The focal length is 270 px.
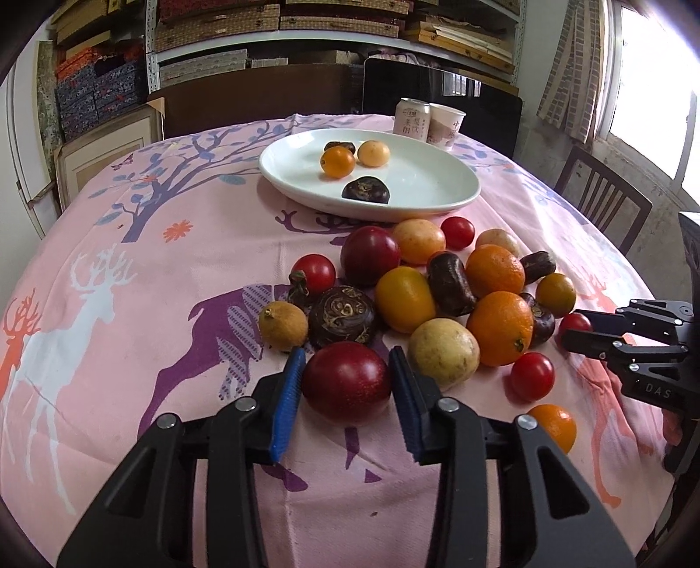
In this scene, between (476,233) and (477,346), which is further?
(476,233)

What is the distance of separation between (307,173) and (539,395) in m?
0.313

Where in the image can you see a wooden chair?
(603, 206)

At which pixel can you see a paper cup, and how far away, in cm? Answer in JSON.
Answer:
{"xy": [446, 125], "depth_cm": 40.4}

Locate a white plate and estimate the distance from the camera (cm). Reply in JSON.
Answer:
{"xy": [437, 210], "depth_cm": 20.8}

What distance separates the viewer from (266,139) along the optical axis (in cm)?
42.1

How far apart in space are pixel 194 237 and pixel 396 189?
0.220m

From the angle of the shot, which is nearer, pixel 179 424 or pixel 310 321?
pixel 179 424

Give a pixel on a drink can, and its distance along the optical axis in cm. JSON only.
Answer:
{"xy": [409, 116], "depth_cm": 39.2}

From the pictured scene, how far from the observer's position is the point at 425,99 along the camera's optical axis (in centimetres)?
97.8

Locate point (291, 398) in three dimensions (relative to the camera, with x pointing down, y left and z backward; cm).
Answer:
(4.0, 2.0, -9.0)

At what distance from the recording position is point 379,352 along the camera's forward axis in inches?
6.15

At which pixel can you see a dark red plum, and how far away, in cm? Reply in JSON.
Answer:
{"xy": [345, 389], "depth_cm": 9.8}

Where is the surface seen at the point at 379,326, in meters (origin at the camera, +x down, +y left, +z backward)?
(0.024, -0.021, -0.169)

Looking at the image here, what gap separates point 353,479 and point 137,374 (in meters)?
0.141

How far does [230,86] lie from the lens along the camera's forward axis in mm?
807

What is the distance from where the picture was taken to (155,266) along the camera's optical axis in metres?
0.187

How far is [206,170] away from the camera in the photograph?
31.6 centimetres

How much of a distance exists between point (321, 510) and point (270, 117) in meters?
1.239

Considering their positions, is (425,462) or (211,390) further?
(211,390)

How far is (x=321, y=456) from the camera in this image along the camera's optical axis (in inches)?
4.42

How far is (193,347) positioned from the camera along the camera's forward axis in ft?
0.478
